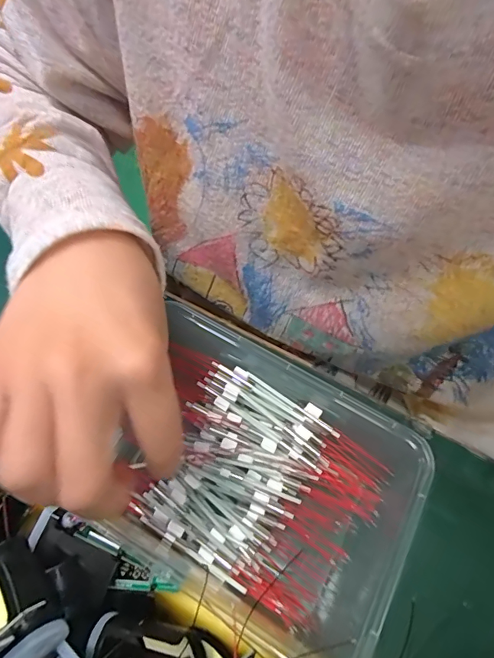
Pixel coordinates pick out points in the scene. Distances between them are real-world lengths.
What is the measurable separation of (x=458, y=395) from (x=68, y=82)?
1.022ft

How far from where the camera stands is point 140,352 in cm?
15.8

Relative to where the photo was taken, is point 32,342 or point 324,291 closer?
point 32,342

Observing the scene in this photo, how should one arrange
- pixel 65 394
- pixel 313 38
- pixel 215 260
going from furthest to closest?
pixel 215 260, pixel 313 38, pixel 65 394

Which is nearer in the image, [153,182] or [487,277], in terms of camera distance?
[487,277]

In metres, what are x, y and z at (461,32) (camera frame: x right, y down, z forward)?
(0.066, -0.092, 0.134)

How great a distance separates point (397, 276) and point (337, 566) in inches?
5.75

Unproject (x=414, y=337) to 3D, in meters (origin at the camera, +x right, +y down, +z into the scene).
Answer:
(0.087, 0.004, 0.231)

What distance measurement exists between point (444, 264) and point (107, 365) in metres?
0.155

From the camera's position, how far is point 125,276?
0.180 m

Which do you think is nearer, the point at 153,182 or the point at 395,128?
the point at 395,128

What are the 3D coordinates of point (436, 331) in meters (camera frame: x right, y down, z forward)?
(0.095, 0.001, 0.221)

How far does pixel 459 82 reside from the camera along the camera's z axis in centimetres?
15.2

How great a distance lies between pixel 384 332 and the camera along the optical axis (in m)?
0.240

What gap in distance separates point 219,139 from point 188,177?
34mm

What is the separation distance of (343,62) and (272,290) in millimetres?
126

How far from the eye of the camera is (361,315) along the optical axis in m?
0.242

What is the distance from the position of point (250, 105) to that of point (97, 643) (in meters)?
0.241

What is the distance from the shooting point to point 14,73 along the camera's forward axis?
0.257 meters

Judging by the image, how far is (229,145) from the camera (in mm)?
216

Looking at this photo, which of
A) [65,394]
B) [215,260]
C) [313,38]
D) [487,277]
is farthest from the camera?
[215,260]

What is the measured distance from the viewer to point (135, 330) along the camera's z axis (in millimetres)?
161

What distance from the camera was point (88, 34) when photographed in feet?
0.760
